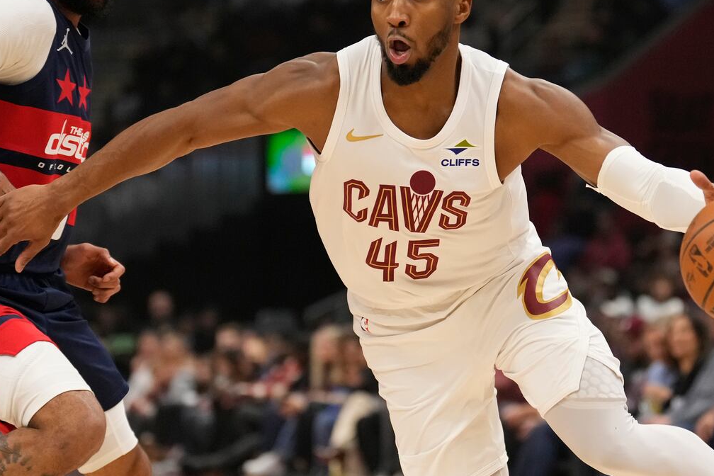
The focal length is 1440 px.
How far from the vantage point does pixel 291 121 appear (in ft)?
14.3

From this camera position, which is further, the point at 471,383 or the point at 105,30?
the point at 105,30

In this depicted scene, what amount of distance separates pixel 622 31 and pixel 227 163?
17.8 feet

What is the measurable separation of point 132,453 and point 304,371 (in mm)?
8421

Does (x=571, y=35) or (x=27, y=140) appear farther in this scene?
(x=571, y=35)

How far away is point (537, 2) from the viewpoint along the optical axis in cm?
1928

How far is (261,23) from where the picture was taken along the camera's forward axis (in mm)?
20028

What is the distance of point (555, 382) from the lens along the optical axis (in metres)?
4.28

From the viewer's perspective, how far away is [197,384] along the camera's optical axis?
539 inches

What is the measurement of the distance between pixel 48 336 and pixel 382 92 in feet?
4.18

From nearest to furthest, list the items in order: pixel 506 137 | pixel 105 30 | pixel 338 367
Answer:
pixel 506 137
pixel 338 367
pixel 105 30

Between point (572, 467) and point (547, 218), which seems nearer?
point (572, 467)

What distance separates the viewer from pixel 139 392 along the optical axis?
14.4 meters

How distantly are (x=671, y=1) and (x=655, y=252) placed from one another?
520cm

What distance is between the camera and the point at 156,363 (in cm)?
1425

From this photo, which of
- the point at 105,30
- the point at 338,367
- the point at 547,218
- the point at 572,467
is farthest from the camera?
the point at 105,30

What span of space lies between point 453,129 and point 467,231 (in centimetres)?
32

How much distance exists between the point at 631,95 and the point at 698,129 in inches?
41.9

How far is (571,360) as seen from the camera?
4296 mm

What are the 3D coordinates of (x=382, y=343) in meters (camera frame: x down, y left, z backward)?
(0.34, -0.08, -4.61)

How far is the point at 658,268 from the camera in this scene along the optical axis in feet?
42.4

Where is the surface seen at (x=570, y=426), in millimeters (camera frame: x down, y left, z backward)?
(559, -635, -4268)

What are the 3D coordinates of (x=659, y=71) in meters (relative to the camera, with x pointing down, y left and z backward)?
(-2.13, -3.89, -18.36)
